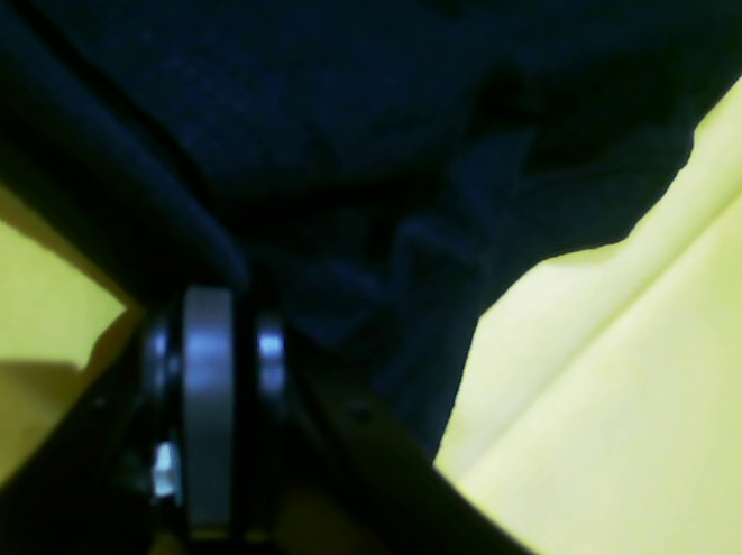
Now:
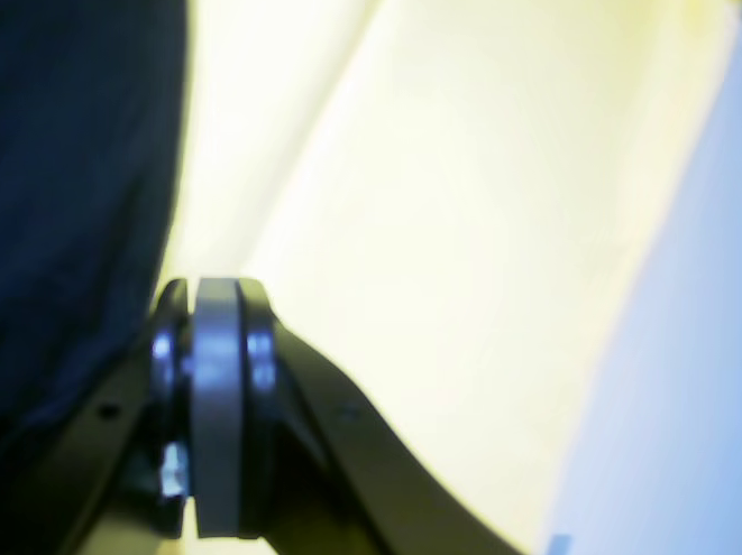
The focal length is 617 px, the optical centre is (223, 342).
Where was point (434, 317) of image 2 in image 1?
[649, 544]
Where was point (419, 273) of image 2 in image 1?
[651, 492]
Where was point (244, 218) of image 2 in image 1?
[513, 381]
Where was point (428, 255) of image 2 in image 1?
[666, 475]
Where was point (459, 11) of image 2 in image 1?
out of view
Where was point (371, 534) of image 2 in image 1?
on the gripper
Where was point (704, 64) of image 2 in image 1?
out of view
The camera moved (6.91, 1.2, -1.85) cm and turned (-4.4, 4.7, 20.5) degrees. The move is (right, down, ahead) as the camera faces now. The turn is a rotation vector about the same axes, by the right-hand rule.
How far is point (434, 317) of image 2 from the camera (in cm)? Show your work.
Match in image 1: (649, 544)
Lens distortion: small
Corrected for the turn = (649, 544) rotated by (4.4, -4.7, -20.5) degrees = (606, 343)
Disparity in x = 606 - 434 = 172 px
Pixels from centre = 606 - 223 = 383 px
Depth = (focal length * move right - pixels from centre * move ahead) / disparity = (617 * 6.91 - 383 * (-1.85)) / 172 = (4263.47 - (-708.55)) / 172 = 4972.02 / 172 = 28.9 cm
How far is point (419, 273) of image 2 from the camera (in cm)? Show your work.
Match in image 1: (651, 492)
Lens distortion: small
Corrected for the turn = (651, 492) rotated by (4.4, -4.7, -20.5) degrees = (594, 297)
Disparity in x = 594 - 419 = 175 px
Pixels from centre = 594 - 223 = 371 px
Depth = (focal length * move right - pixels from centre * move ahead) / disparity = (617 * 6.91 - 371 * (-1.85)) / 175 = (4263.47 - (-686.35)) / 175 = 4949.82 / 175 = 28.3 cm
